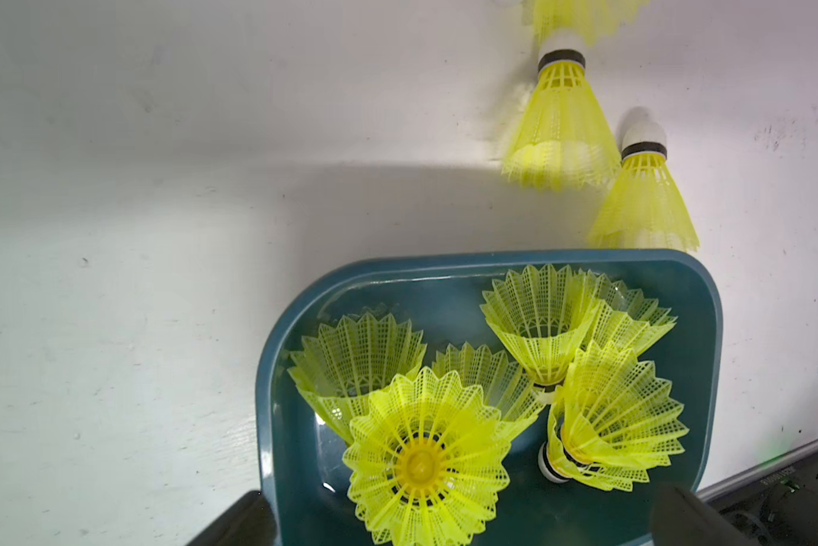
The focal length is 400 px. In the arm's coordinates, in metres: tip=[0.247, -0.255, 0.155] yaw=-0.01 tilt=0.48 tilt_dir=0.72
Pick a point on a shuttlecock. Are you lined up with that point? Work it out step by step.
Shuttlecock: at (425, 453)
Where the gripper would land: (398, 376)
Offset right in the image ≈ 0.012 m
Offset up in the image ≈ -0.039 m
Image right, in the arm's axes = (cos(yaw), sin(yaw)) = (cos(-0.01), sin(-0.01)) = (1.000, -0.010)
Image up, in the arm's axes = (-sin(yaw), cos(yaw)) = (0.010, 1.000)
Move = offset right × image right + offset up × image up = 0.012 × (1.000, -0.010) + (-0.039) × (0.010, 1.000) = (0.012, -0.039) m
New position = tip + move = (0.247, -0.255) + (0.012, -0.039) = (0.259, -0.294) m
Distance to move = √(0.012² + (-0.039)²) = 0.041 m
Lined up (within 0.02 m)? 0.041 ≥ 0.02, so no
